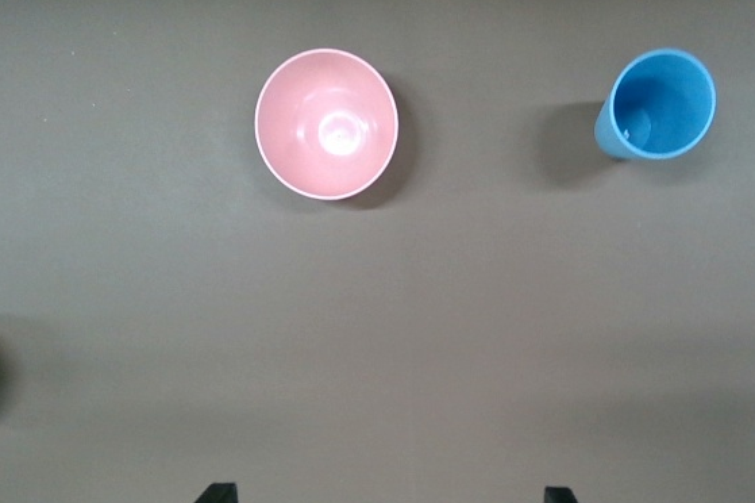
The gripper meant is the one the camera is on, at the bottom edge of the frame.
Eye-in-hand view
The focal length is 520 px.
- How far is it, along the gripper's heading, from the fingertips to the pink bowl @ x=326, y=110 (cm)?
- Looks like 38.5 cm.
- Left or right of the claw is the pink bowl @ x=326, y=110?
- Left, no doubt.
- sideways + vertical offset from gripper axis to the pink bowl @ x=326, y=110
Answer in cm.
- It's 9.0 cm to the left and 21.4 cm up.
